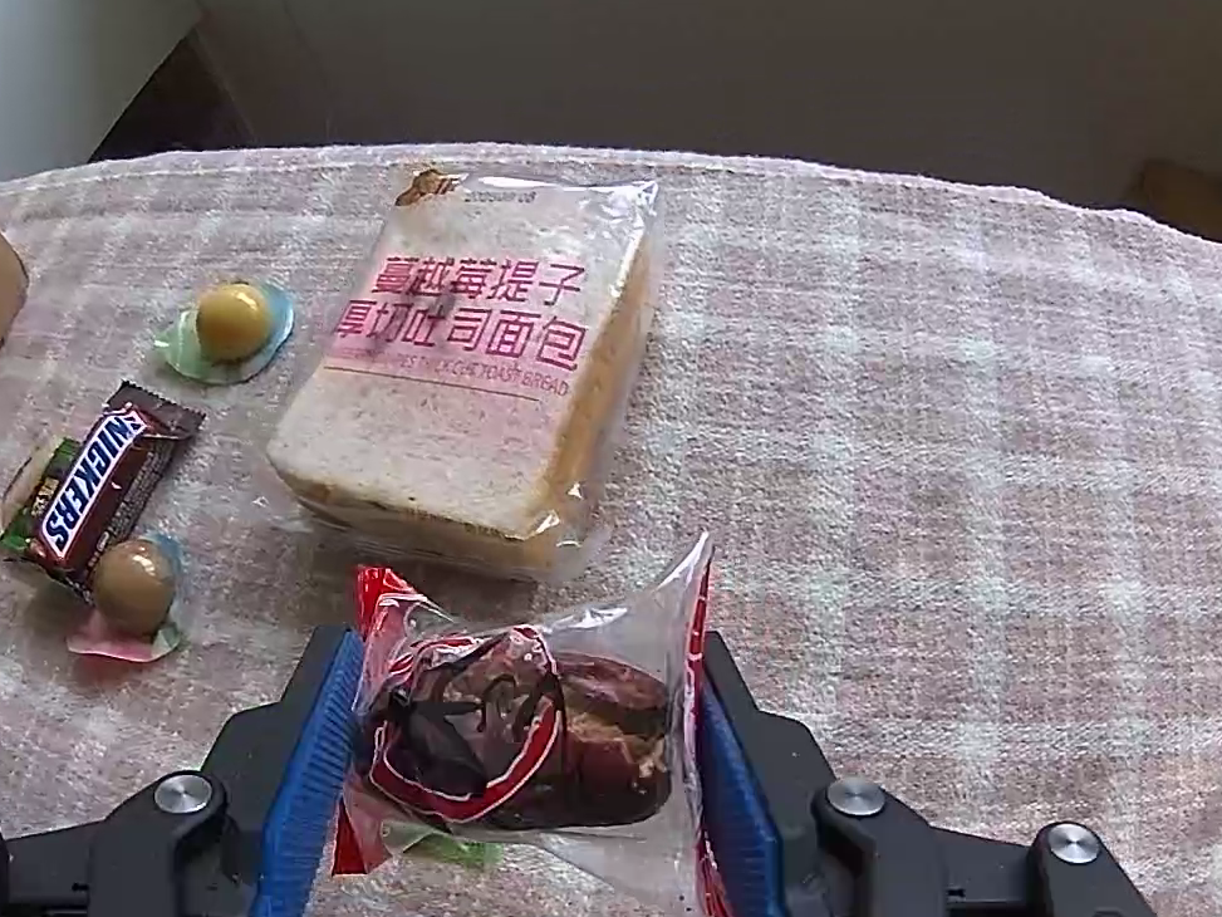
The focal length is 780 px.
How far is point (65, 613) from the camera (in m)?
0.22
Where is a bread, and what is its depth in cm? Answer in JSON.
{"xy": [457, 408], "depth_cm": 18.7}
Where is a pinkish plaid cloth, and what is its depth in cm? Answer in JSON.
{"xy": [1044, 488], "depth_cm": 18.3}
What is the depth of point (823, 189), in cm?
24.5
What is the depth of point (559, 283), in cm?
18.8
